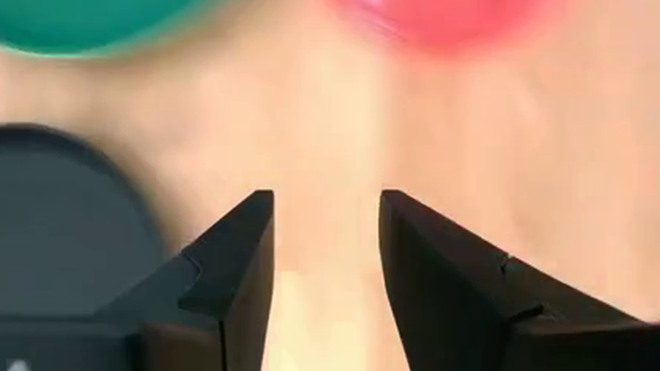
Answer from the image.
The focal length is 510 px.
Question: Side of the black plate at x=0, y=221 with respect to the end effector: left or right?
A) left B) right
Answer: A) left

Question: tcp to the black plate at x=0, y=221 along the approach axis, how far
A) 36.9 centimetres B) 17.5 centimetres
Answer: B) 17.5 centimetres

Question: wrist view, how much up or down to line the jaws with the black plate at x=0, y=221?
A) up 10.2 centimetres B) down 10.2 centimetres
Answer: B) down 10.2 centimetres

